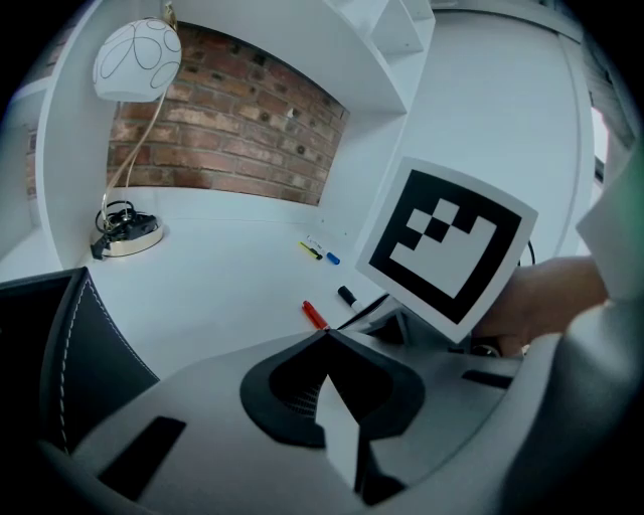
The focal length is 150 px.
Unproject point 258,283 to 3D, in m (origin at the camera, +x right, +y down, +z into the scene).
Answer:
(-0.102, 0.046, 0.223)

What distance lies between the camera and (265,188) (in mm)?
513

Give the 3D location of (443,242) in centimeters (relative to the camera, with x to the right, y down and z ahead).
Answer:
(5.8, -0.5, 6.3)

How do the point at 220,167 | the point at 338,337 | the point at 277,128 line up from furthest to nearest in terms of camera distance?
the point at 277,128, the point at 220,167, the point at 338,337

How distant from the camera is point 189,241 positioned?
245 mm

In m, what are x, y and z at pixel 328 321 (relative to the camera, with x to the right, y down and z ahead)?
(0.006, 0.095, 0.201)

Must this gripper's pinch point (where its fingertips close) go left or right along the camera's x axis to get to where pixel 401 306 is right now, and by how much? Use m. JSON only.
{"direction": "right", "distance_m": 0.039}

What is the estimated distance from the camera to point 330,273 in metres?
0.33

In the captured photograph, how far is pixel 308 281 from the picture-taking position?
0.27m

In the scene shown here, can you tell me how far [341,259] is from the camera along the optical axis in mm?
418

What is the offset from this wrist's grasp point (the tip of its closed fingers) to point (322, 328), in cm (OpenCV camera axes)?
(-1.0, 4.0, 6.9)

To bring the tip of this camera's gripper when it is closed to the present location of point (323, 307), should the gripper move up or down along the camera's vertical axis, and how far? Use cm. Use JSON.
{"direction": "down", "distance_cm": 2.9}

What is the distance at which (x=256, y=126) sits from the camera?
0.37 m

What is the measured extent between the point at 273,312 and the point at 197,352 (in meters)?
0.10

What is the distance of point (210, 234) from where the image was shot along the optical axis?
0.30 metres

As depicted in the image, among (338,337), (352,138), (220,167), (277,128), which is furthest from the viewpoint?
(352,138)

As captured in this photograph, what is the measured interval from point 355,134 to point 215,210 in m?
0.55

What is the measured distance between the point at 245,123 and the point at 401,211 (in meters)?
0.54

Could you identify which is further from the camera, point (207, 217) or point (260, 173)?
point (260, 173)

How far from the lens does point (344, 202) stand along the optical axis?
559 mm

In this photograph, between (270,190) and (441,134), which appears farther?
(270,190)

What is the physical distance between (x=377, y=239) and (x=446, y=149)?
1.613 ft

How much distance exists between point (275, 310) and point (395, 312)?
0.506ft

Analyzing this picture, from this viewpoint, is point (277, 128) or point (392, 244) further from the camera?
point (277, 128)

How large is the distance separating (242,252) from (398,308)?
0.947 ft

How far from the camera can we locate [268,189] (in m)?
0.52

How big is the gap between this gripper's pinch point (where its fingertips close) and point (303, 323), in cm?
9.0
